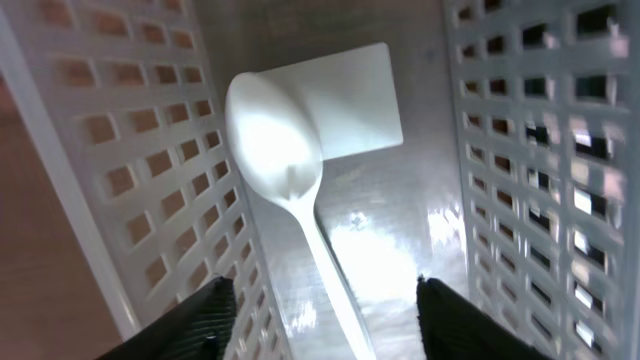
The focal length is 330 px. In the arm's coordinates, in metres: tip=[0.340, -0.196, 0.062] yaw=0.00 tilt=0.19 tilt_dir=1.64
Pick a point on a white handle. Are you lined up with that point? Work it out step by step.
White handle: at (341, 296)
Spot straight below the gripper: (322, 211)
Offset right in the image ≈ 0.011 m
Offset up in the image ≈ -0.049 m
Image right, in the arm's axes = (cos(yaw), sin(yaw)) = (cos(0.00), sin(0.00)) = (1.000, 0.000)
Image up, in the arm's axes = (-sin(yaw), cos(yaw)) = (0.000, 1.000)
Move = offset right × image right + offset up × image up = 0.011 × (1.000, 0.000) + (-0.049) × (0.000, 1.000) = (0.011, -0.049) m
Goal = tip + move = (0.340, -0.196) + (0.011, -0.049) = (0.351, -0.245) m
Distance to move = √(0.011² + (-0.049)²) = 0.050 m
Lined up (within 0.02 m)? 0.050 ≥ 0.02, so no
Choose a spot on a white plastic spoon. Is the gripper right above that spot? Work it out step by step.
White plastic spoon: at (274, 144)
Spot straight below the gripper: (322, 211)
Offset right in the image ≈ -0.021 m
Offset up in the image ≈ 0.036 m
Image right, in the arm's axes = (cos(yaw), sin(yaw)) = (cos(0.00), sin(0.00)) = (1.000, 0.000)
Image up, in the arm's axes = (-sin(yaw), cos(yaw)) = (0.000, 1.000)
Move = offset right × image right + offset up × image up = -0.021 × (1.000, 0.000) + 0.036 × (0.000, 1.000) = (-0.021, 0.036) m
Goal = tip + move = (0.340, -0.196) + (-0.021, 0.036) = (0.319, -0.160) m
Distance to move = √((-0.021)² + 0.036²) = 0.042 m
Lined up (within 0.02 m)? 0.042 ≥ 0.02, so no
